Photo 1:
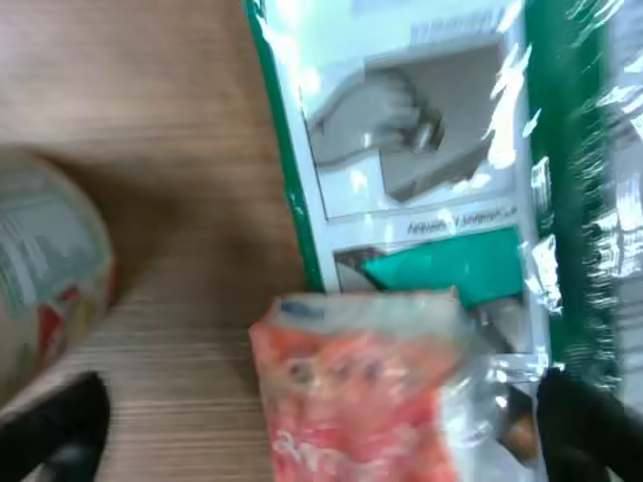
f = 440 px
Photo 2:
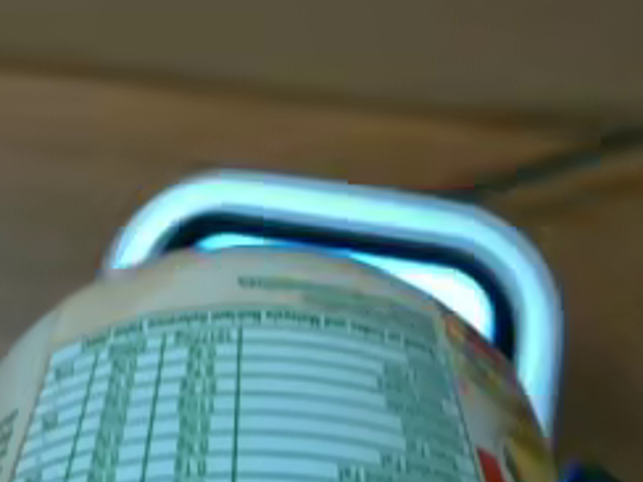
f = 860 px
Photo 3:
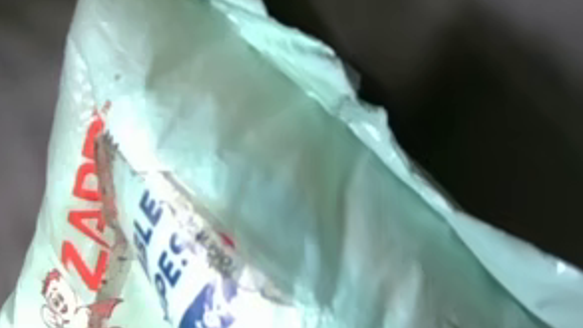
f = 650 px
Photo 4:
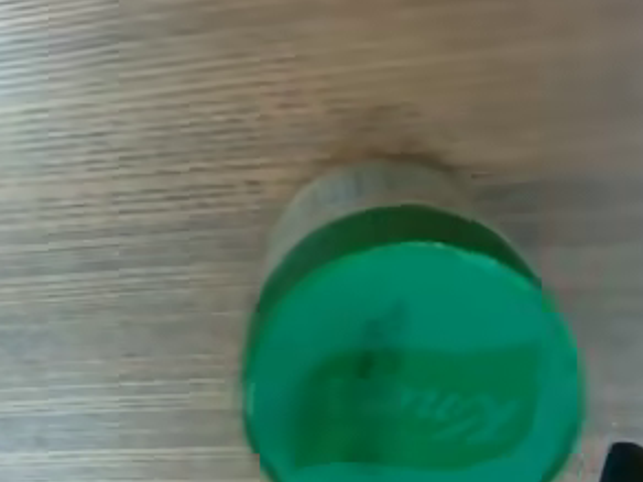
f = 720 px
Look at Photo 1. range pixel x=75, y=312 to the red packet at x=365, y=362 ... 74 millimetres
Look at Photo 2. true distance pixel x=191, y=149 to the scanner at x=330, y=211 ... 119 millimetres
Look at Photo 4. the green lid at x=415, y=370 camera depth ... 141 millimetres
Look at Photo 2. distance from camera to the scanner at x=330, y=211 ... 179 millimetres
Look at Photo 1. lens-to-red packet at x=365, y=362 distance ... 107 millimetres
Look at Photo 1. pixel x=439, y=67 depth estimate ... 105 millimetres
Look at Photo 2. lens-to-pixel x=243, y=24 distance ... 257 millimetres
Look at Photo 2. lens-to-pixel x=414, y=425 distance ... 75 millimetres
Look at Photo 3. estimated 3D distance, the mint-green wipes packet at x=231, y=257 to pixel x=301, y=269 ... 8 millimetres
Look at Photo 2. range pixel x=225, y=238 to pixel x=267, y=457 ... 111 millimetres
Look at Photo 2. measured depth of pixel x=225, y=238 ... 176 millimetres
